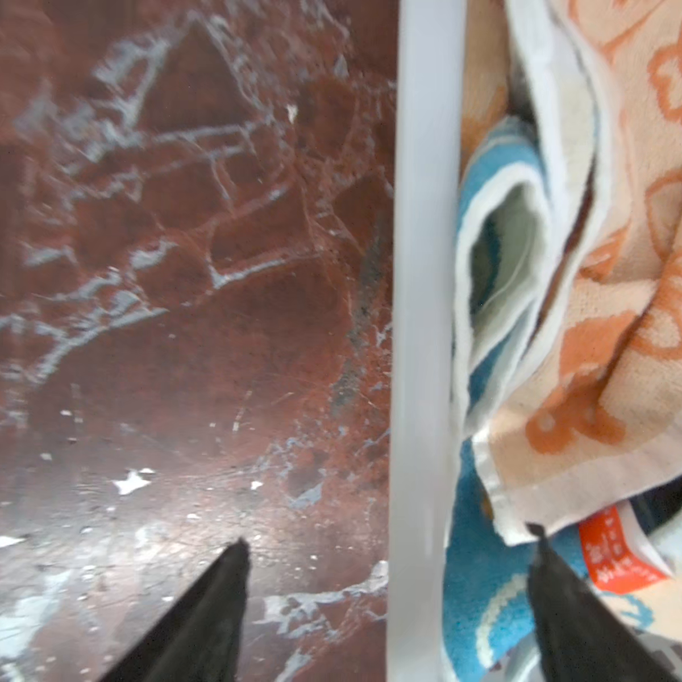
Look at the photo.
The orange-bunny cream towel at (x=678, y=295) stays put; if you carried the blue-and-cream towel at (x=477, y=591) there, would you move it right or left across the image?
right
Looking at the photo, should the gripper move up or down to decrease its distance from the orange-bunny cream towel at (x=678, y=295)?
up
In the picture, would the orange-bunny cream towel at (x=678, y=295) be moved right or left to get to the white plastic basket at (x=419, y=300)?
left
